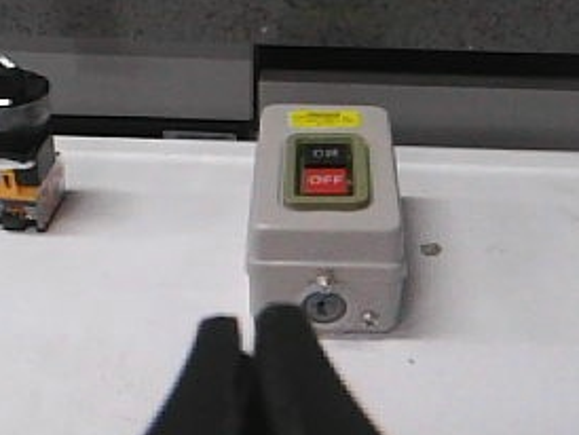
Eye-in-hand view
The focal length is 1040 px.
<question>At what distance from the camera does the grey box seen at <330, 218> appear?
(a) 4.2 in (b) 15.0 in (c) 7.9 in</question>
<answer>b</answer>
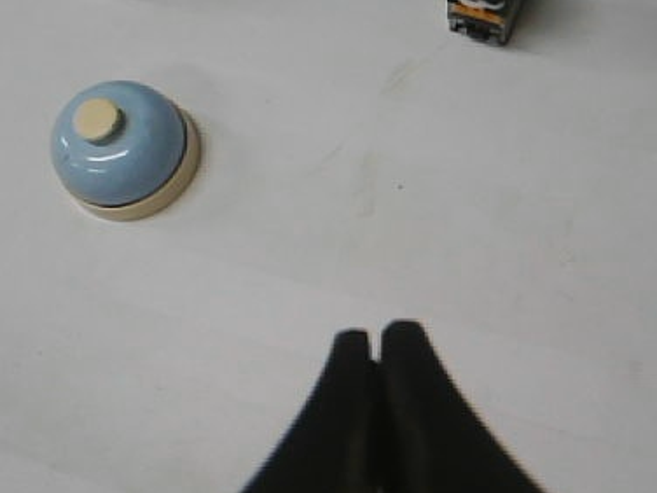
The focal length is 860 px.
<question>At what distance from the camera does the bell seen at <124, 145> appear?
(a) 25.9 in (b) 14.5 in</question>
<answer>b</answer>
